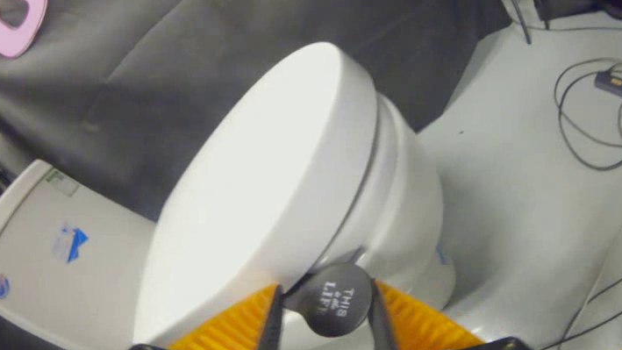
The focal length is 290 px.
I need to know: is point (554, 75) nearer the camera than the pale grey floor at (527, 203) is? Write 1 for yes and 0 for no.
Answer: 0
